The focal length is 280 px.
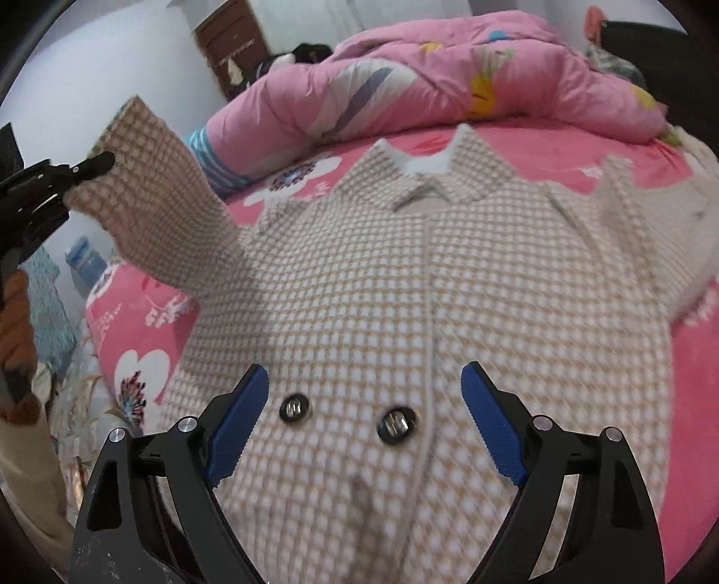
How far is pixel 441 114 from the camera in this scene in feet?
1.570

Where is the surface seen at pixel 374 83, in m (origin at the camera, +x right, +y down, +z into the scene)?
(0.013, -0.440, 0.459)

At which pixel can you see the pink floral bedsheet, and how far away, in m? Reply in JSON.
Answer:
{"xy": [134, 333], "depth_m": 0.378}

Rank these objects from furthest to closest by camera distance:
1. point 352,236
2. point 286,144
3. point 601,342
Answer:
point 286,144 > point 352,236 > point 601,342

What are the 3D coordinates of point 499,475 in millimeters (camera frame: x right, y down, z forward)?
(72, 98, 116)

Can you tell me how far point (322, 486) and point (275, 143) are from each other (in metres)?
0.655

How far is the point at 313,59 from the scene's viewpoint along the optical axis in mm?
868

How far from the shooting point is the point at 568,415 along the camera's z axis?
0.126 metres

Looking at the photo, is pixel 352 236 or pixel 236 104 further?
pixel 236 104

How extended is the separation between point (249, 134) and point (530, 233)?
0.594 metres

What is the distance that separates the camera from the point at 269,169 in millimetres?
620

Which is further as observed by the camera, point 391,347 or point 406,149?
point 406,149

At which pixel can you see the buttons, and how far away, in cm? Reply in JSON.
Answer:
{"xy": [293, 410], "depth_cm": 17.5}

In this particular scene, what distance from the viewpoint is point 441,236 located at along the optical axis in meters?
0.250

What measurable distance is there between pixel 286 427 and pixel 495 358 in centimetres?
14.7

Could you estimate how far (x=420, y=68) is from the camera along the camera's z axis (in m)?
0.428

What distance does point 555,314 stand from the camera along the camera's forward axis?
0.169 metres

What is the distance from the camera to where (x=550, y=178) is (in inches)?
11.65

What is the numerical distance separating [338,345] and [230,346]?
0.376ft
